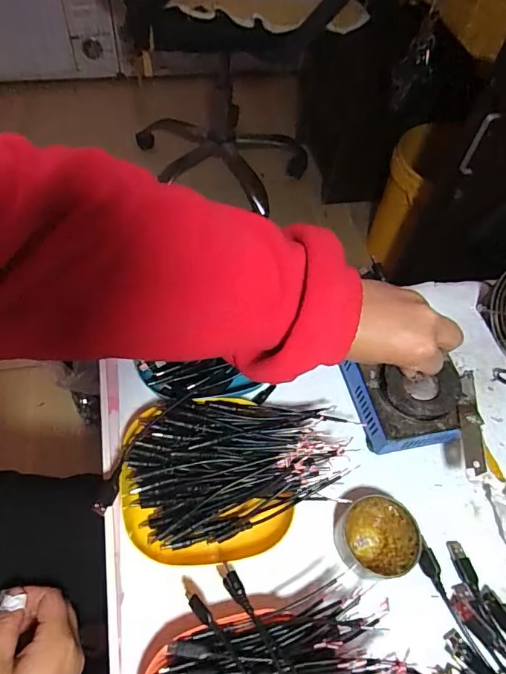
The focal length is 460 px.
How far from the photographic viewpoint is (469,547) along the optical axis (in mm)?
388

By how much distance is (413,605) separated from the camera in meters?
0.363

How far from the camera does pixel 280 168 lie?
5.336 feet

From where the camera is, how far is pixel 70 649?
0.311 m

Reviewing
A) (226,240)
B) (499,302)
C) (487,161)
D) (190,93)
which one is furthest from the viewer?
(190,93)

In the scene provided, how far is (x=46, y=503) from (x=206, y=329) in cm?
27.9

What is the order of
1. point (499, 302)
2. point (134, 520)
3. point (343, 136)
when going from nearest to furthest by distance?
point (134, 520) < point (499, 302) < point (343, 136)

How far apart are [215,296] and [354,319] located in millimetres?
103

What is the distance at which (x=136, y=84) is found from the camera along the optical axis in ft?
5.627

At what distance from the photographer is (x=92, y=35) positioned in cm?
155.1

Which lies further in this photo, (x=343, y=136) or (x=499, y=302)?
(x=343, y=136)

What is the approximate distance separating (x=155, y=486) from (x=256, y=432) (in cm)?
9.5

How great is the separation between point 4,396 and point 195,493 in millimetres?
774

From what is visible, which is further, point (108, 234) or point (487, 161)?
point (487, 161)

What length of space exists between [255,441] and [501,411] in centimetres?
26.8

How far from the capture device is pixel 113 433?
416mm

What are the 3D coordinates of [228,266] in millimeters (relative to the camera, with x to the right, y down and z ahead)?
(-17, -47, 314)

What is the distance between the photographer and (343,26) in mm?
1031

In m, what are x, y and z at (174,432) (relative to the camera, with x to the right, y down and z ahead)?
(-0.065, 0.080, 0.374)

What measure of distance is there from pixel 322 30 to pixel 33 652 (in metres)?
1.102

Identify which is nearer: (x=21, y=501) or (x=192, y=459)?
(x=192, y=459)

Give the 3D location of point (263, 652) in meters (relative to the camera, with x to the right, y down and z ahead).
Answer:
(0.007, 0.218, 0.300)

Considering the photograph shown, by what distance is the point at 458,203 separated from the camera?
83.7cm
